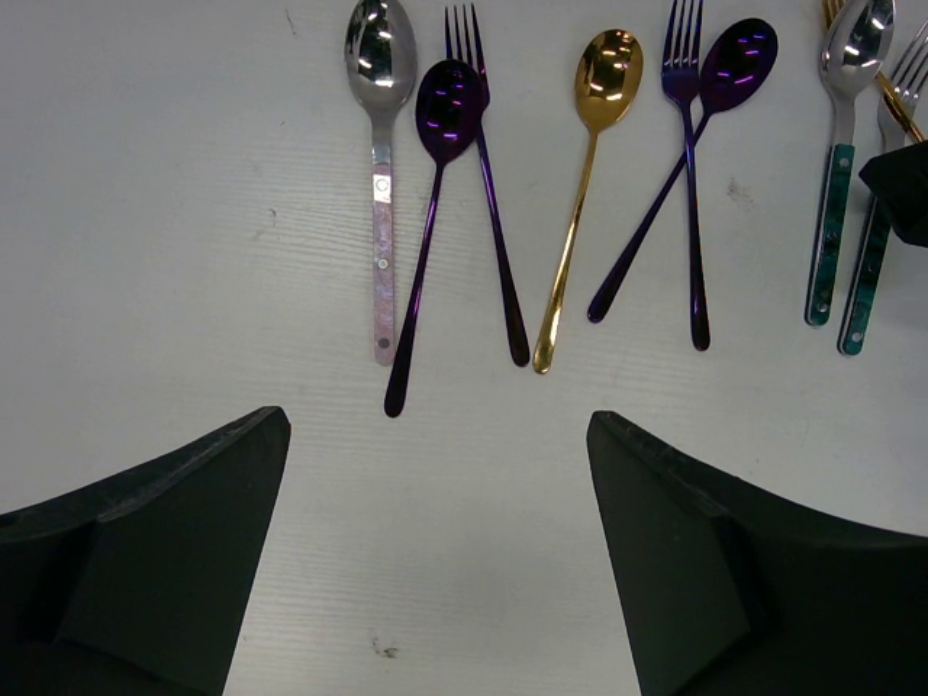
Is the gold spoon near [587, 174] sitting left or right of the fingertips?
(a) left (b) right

b

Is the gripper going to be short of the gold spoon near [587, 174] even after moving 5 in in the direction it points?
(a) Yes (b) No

a

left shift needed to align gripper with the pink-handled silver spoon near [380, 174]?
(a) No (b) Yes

b

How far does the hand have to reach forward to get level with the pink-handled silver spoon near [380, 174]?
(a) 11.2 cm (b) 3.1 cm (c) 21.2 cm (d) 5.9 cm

c

